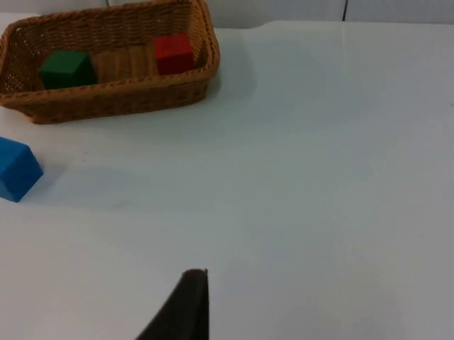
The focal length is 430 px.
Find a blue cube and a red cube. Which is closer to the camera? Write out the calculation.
Blue cube: pixel (21, 171), depth: about 49.3 cm
Red cube: pixel (172, 49), depth: about 57.4 cm
Comparison: 49.3 < 57.4
Closer to the camera: blue cube
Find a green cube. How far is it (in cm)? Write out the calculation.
Location: (67, 69)
Edge pixels: (39, 71), (91, 65)
Apparent size = sqrt((91 - 39)^2 + (71 - 65)^2) = 52 px
Real size: about 6.6 cm
Depth = focal length * real size / apparent size = 430 * 6.6 / 52 = 54.6 cm
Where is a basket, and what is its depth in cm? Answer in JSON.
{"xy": [117, 33], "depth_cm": 66.0}
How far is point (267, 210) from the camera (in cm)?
47.7
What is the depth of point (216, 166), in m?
0.522
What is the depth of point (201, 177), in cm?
51.3
